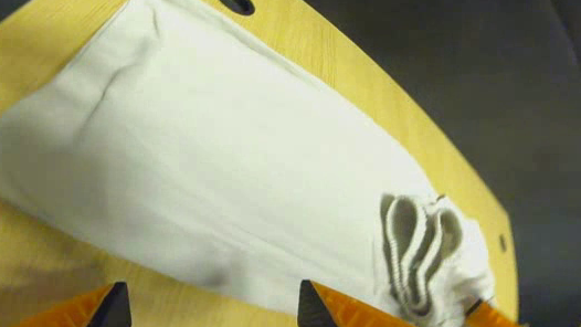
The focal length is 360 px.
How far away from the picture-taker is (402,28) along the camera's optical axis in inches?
19.04

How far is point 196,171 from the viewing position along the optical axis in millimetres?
248

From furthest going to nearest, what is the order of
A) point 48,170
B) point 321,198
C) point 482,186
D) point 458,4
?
point 482,186 > point 458,4 > point 321,198 > point 48,170

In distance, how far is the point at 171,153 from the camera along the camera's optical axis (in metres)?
0.240

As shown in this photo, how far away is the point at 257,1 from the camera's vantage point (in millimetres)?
437

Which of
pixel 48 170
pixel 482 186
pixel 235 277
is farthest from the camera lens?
pixel 482 186

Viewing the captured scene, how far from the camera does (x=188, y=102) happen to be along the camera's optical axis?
0.270 m

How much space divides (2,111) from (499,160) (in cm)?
86.6

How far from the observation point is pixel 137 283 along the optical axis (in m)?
0.185

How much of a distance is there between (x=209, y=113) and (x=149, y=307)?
0.177 metres

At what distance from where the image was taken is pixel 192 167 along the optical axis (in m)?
0.248

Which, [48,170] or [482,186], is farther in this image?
[482,186]

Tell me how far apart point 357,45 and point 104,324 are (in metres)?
0.542

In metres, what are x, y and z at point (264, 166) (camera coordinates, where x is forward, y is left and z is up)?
(0.300, 0.022, -0.003)

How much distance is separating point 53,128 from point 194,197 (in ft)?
0.361

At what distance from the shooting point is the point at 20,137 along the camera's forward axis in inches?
6.43

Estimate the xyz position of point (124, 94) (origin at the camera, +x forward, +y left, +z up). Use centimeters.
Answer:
(22.9, 11.8, 5.7)

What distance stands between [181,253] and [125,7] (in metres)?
0.247

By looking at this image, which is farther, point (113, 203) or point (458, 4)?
point (458, 4)

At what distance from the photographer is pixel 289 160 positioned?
32.4 centimetres

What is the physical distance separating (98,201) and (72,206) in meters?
0.017

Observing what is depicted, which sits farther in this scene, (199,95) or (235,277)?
(199,95)

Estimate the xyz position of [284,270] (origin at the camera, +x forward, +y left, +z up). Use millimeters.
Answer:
(268, 2, -95)
